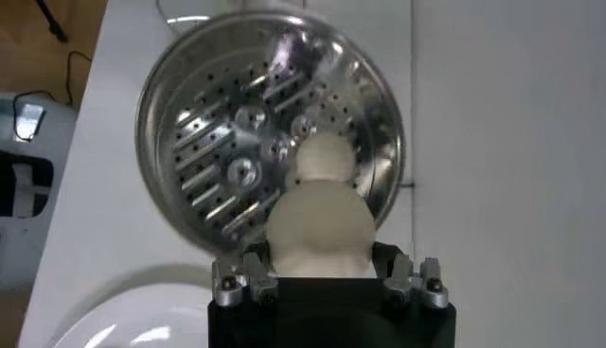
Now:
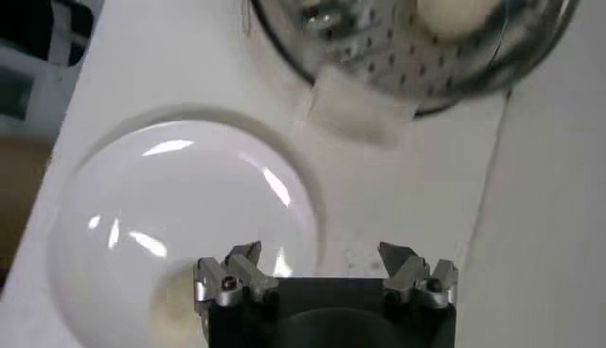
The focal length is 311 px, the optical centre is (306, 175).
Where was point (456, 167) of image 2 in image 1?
hidden
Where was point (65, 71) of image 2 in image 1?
[31, 222]
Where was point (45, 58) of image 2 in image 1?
[10, 214]
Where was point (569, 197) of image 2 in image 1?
[467, 275]
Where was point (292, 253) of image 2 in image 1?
out of view
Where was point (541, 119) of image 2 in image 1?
[437, 205]
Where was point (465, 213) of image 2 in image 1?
hidden
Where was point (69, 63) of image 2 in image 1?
[33, 214]
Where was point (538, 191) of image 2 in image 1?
[447, 270]
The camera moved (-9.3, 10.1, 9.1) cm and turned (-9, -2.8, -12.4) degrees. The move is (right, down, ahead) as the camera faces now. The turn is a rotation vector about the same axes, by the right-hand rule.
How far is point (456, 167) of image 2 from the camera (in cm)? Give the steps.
In image 1: hidden, so can't triangulate
Estimated depth ≈ 49.4 cm
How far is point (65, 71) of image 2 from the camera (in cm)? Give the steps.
In image 1: (31, 222)
Lens distortion: small
With the camera's turn undone = (31, 222) rotated by (9, 2.8, 12.4) degrees = (58, 116)
Shift in y = 116 - 71 = 45 px
Pixels from centre = 116 - 175 = -59 px
Depth = (focal length * move down - pixels from centre * move ahead) / shift = (311 * 10.1 - (-59) * 9.1) / 45 = (3141.1 - (-536.9)) / 45 = 3678 / 45 = 81.7 cm
